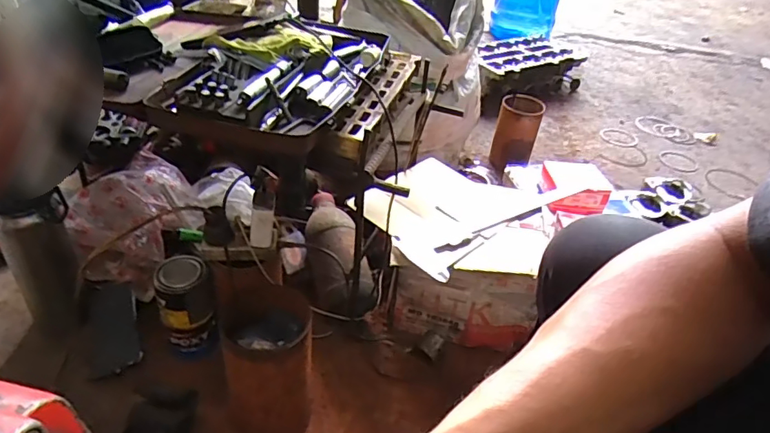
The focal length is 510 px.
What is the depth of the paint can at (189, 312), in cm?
73.3
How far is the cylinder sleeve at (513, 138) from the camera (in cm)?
126.5
